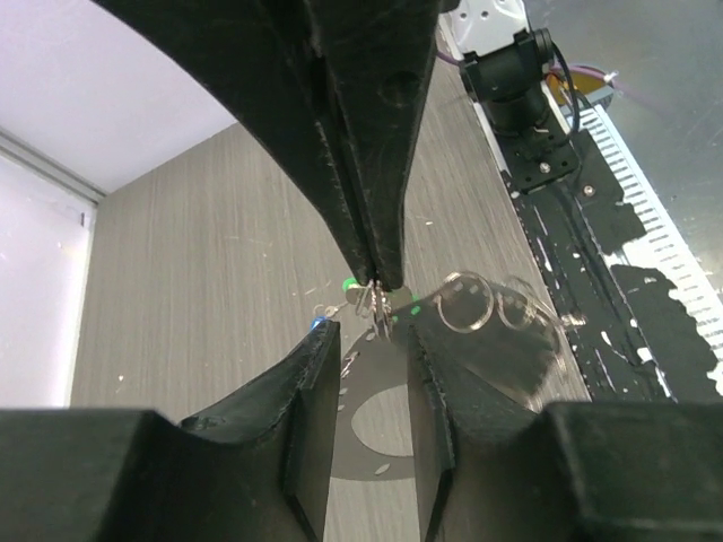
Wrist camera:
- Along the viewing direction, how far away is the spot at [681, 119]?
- 48.4 cm.
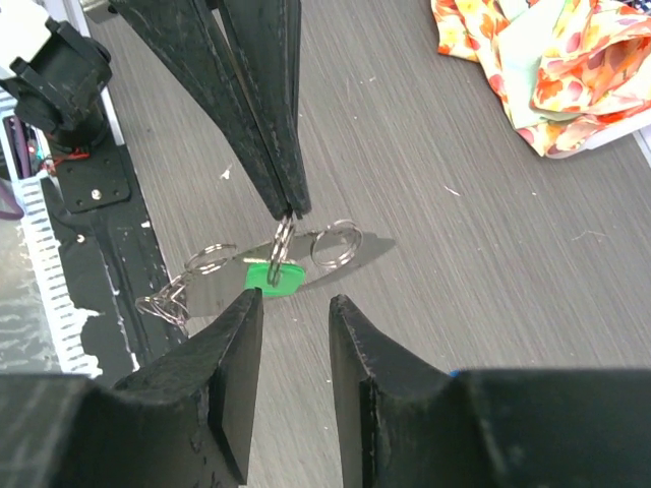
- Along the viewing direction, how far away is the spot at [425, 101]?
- 62.0 cm.
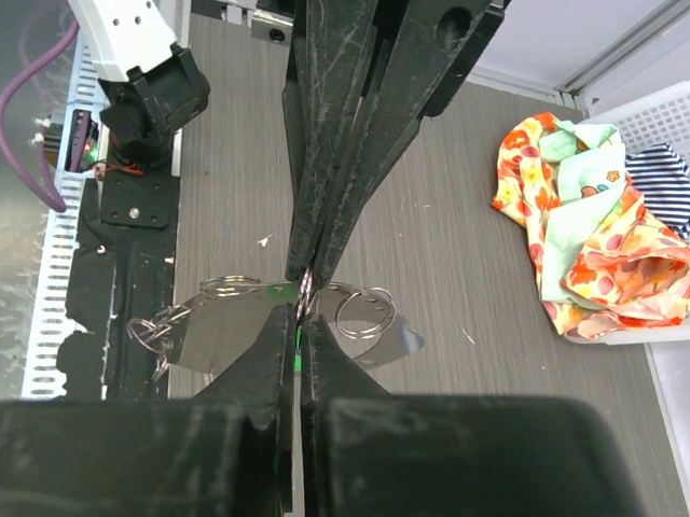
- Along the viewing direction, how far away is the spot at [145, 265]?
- 47.8 cm.
